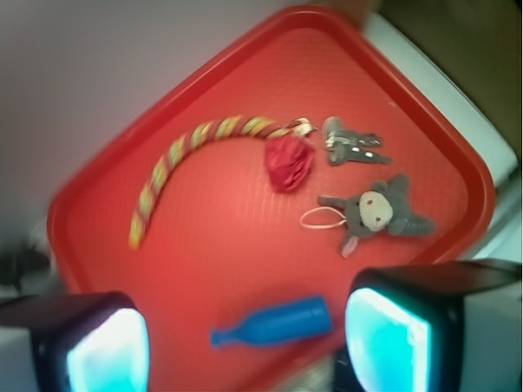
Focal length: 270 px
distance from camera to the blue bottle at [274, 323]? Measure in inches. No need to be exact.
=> 9
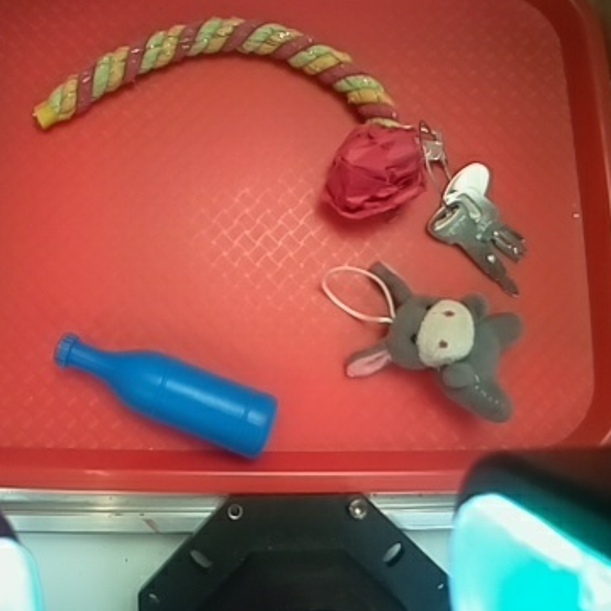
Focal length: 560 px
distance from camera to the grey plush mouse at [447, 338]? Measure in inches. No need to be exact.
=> 10
